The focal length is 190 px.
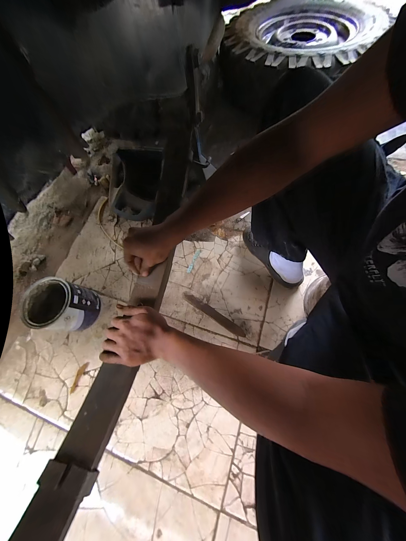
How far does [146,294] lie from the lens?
0.42 metres

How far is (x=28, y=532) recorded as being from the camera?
22.3cm

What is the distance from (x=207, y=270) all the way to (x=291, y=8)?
4.302 feet

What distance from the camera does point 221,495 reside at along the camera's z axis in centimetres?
46.7

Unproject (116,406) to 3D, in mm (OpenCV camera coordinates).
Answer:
(-151, 235, 324)

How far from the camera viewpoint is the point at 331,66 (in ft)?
2.24

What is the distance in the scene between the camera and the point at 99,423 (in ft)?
1.00

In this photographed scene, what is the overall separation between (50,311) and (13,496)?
44.6 centimetres

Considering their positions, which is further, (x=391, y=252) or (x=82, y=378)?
(x=82, y=378)

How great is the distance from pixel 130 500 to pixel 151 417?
0.576 feet

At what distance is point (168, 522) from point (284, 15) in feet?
6.34

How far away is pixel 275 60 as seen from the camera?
0.72 metres

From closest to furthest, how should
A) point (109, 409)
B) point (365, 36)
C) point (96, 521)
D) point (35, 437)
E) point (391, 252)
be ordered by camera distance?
point (391, 252) < point (109, 409) < point (96, 521) < point (35, 437) < point (365, 36)

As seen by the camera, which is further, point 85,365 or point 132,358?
point 85,365

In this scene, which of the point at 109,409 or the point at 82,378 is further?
the point at 82,378

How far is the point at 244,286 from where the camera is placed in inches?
25.66

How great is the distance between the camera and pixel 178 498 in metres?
0.47

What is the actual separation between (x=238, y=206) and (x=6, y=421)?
878 mm

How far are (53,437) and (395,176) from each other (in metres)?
1.03

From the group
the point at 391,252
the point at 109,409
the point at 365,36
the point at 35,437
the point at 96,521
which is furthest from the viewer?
the point at 365,36

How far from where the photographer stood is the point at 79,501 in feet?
0.81

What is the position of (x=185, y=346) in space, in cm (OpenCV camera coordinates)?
(-3.0, 12.8, 31.6)

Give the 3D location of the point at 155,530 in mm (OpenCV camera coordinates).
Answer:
(-114, 630, 451)
